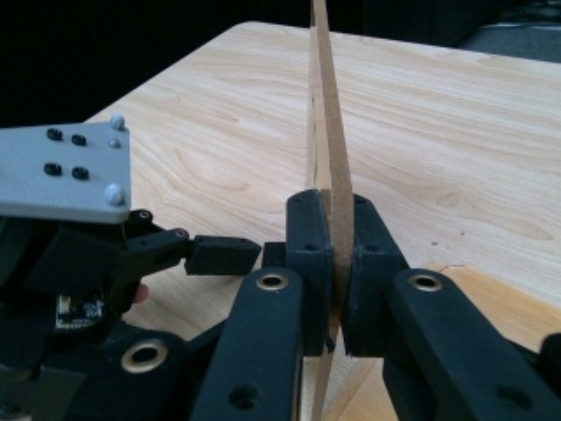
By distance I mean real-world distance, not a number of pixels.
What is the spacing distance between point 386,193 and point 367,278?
0.182 m

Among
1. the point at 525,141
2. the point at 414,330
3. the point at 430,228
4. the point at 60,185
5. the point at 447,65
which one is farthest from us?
the point at 447,65

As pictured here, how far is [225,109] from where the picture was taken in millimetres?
373

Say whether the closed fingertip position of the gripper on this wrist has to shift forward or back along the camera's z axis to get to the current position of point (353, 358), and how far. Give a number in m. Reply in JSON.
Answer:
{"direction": "forward", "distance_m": 0.073}

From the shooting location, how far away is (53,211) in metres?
0.099

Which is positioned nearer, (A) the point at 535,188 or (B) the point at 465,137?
(A) the point at 535,188

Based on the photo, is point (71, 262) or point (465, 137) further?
point (465, 137)

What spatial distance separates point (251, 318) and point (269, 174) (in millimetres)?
234

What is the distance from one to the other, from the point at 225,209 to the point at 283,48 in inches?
9.65

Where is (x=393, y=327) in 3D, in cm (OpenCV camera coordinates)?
(2.3, 2.4, 7.6)

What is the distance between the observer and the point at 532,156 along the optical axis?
243 mm

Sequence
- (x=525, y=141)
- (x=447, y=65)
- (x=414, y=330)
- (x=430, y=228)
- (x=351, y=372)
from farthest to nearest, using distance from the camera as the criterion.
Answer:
(x=447, y=65) > (x=525, y=141) > (x=430, y=228) > (x=351, y=372) > (x=414, y=330)

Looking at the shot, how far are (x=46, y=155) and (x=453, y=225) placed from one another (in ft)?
0.672

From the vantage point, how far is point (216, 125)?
358 millimetres

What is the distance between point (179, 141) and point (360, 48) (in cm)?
20.9

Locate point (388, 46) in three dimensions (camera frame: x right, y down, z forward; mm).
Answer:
(110, -167, 382)

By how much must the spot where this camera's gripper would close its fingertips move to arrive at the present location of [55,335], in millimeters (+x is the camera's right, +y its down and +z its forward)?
(-86, 32, 14)

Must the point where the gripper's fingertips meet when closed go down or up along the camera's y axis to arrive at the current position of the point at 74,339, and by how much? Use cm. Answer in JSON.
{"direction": "down", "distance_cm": 3.5}

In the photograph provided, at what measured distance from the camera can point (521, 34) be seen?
1.466 metres

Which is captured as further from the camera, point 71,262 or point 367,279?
point 71,262

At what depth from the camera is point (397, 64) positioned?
35.6 cm

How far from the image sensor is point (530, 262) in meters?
0.196

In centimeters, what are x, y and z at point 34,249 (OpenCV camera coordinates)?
(-7.2, 1.2, 11.3)

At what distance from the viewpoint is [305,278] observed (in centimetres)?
8.2

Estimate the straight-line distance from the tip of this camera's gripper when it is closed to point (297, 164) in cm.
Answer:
18.7

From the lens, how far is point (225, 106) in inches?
14.84

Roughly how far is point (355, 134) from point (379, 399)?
7.82 inches
